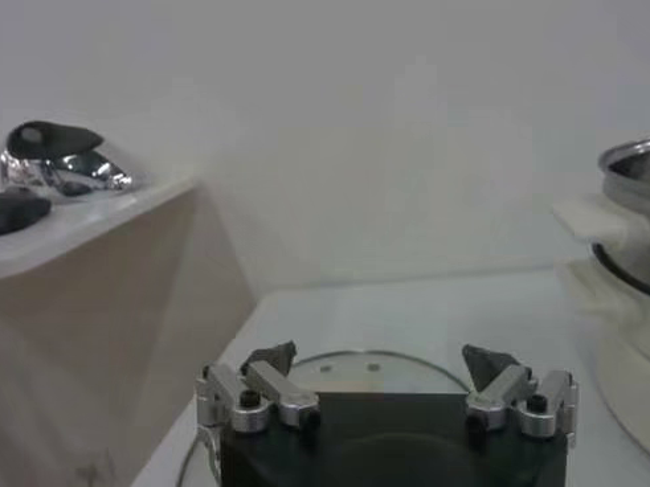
### What's the distance to the spot at pixel (489, 41) from the camera position, in cm?
53.9 centimetres

### I need to know which is nearer the camera, the spot at pixel (171, 278) or the spot at pixel (364, 43).
the spot at pixel (364, 43)

### Relative to the camera, is the spot at pixel (208, 162) nearer than the spot at pixel (583, 222)?
no

### If I drew a straight line from the spot at pixel (624, 49) to the spot at pixel (171, 278), how long would it be, in cm?
75.1 centimetres

### How far is the spot at pixel (208, 162) to the spot at pixel (489, 41), in cm?
43.3 centimetres

### Camera distance of the spot at pixel (624, 49), in cm?
50.4 centimetres

